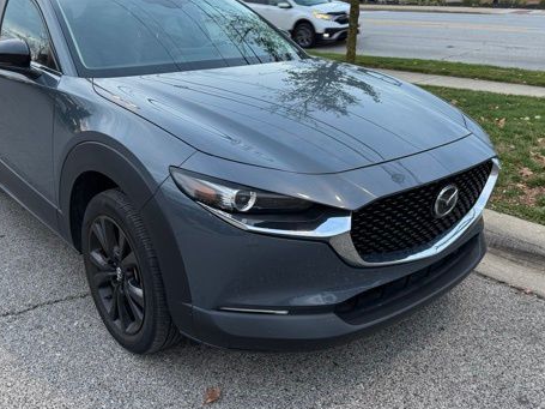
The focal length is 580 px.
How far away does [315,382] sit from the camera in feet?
8.99

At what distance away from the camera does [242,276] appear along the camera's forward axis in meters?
2.20

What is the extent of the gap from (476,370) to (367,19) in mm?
23049

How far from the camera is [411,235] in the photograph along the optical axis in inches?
96.3

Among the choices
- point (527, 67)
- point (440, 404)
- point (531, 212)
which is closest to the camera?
point (440, 404)

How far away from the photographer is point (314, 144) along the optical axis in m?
2.39

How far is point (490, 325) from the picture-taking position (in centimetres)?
319

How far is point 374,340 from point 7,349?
1.86 m

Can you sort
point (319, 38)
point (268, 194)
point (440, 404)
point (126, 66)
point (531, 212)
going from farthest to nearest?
point (319, 38)
point (531, 212)
point (126, 66)
point (440, 404)
point (268, 194)

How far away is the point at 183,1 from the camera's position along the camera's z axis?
3806mm

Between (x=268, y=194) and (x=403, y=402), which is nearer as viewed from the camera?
(x=268, y=194)

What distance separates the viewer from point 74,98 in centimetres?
287

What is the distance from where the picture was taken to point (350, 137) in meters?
2.50

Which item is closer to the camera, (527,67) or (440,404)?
(440,404)

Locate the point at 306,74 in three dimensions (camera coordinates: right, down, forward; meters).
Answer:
(0.19, -0.75, 3.37)

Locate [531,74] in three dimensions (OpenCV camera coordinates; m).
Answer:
(4.26, -2.14, 9.76)

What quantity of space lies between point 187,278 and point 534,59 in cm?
1252

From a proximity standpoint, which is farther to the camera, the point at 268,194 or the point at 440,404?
the point at 440,404

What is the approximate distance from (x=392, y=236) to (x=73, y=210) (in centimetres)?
168

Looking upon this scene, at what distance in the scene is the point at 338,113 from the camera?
2.72m

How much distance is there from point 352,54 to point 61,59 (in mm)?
7286

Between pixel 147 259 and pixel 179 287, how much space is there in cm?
20

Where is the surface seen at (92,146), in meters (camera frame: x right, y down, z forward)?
(-0.84, -0.27, 2.67)
